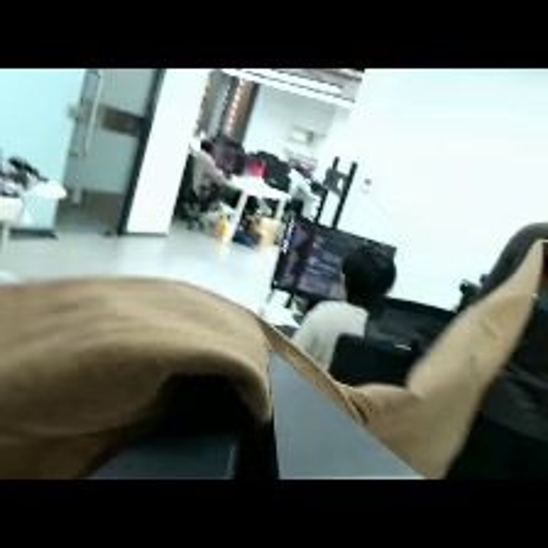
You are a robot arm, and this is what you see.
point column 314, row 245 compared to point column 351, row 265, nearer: point column 351, row 265
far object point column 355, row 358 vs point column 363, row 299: point column 363, row 299
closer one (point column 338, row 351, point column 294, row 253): point column 338, row 351
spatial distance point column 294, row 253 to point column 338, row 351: 1.00 m
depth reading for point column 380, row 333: 1.88 m
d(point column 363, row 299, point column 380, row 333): 0.32 m
